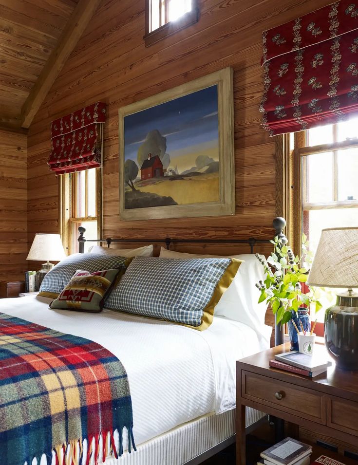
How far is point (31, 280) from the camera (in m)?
3.844
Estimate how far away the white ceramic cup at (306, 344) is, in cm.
172.4
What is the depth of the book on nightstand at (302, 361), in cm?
165.5
